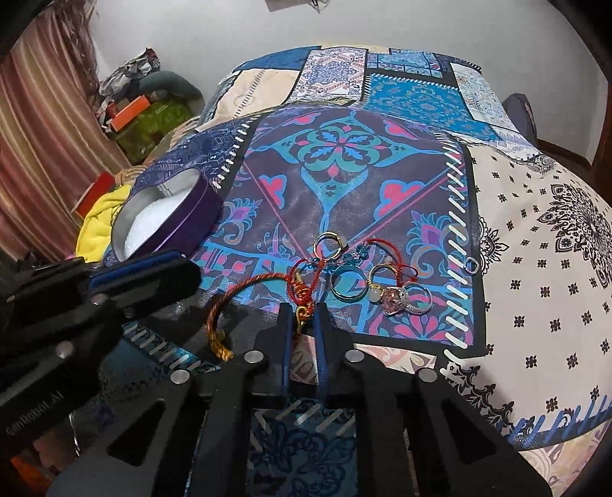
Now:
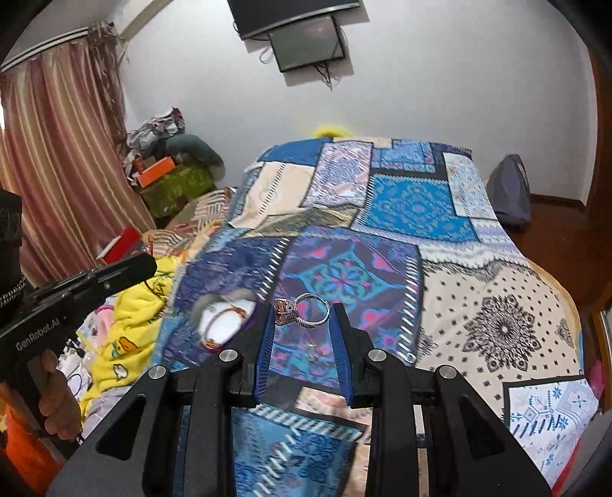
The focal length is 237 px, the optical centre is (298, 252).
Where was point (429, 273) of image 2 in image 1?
[470, 145]
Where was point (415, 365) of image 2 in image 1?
[480, 278]
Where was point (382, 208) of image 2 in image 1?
[383, 103]
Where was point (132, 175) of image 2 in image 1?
[106, 122]
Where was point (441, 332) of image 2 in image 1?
[509, 225]
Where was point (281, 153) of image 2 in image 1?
[261, 62]
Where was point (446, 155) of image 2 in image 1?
[453, 65]
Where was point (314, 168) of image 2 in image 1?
[298, 72]
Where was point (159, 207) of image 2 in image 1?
[136, 150]
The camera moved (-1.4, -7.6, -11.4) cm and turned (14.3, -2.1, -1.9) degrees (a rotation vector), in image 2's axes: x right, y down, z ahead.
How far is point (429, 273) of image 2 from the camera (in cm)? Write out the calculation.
Match in image 1: (470, 145)
Lens distortion: too large to triangulate
Estimated depth ≈ 27.2 cm
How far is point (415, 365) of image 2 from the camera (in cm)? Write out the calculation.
Match in image 1: (480, 278)
Lens distortion: too large to triangulate
Estimated depth ≈ 21.0 cm
